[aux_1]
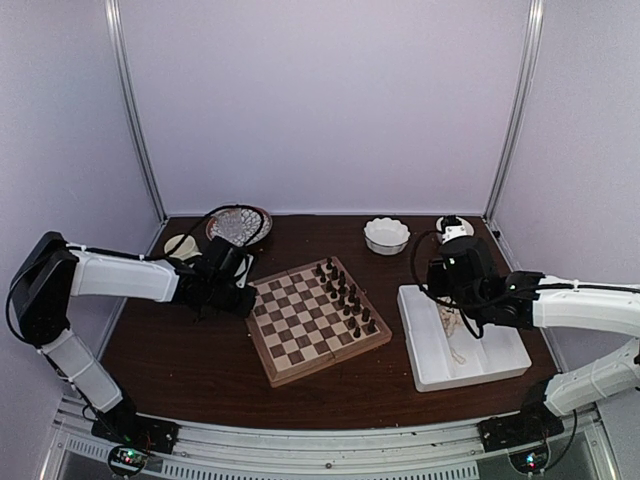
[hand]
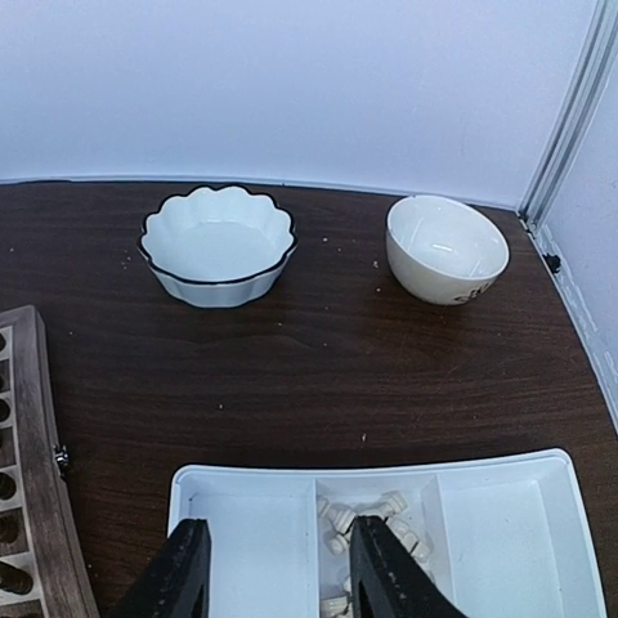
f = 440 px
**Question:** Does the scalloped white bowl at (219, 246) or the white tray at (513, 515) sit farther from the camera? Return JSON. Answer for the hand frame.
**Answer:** {"value": "scalloped white bowl"}

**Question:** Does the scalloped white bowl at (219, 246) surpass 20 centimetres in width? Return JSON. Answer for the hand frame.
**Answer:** {"value": false}

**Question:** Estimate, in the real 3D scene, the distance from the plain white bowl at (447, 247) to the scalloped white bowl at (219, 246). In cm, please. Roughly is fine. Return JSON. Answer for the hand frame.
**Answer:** {"value_cm": 23}

